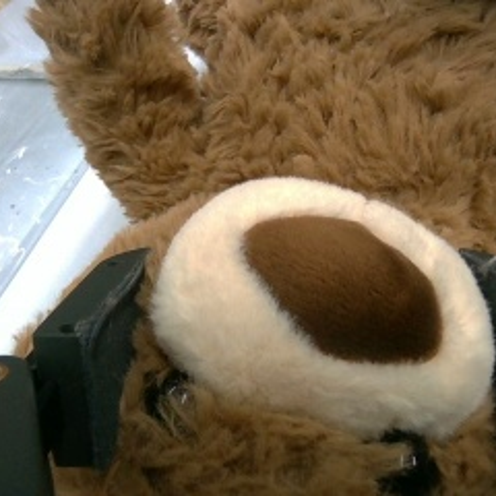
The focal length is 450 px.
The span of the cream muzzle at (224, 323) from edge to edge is 6.1 cm.
